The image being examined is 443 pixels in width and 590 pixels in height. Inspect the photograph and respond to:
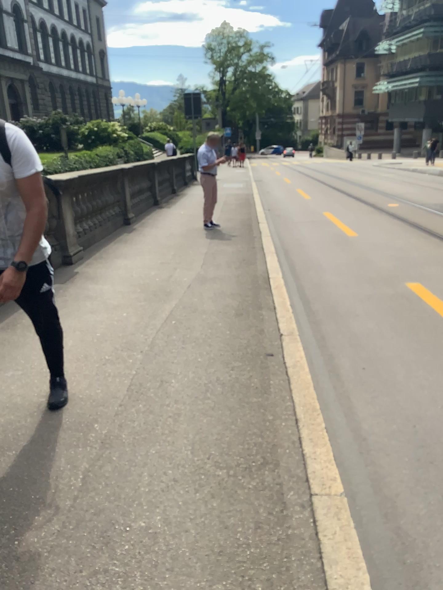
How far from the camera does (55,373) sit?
9.03ft

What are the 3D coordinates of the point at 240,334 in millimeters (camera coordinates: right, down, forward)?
(150, 353, 3754)

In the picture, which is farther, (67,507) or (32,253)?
(32,253)

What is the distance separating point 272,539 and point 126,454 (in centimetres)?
83

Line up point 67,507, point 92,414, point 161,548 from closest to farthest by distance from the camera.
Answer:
point 161,548 < point 67,507 < point 92,414

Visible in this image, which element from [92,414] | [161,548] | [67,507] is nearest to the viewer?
[161,548]

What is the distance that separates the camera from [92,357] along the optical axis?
132 inches

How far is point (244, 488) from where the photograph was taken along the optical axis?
2.08 meters

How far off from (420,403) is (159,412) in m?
1.54

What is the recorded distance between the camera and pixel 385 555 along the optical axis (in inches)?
73.1

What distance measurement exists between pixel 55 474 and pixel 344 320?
110 inches

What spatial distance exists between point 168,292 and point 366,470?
9.28ft

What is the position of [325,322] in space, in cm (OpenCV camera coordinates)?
(91, 30, 422)

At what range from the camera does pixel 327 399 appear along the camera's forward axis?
9.81 feet

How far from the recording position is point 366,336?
3873mm

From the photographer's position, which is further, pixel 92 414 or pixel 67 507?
pixel 92 414

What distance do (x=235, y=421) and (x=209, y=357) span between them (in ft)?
2.70

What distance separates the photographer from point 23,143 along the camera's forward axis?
2199mm

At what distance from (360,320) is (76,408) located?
2530 mm

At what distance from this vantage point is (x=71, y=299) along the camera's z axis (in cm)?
459

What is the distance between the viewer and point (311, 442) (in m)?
2.42

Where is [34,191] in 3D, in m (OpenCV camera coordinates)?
(-0.88, -0.46, 2.30)
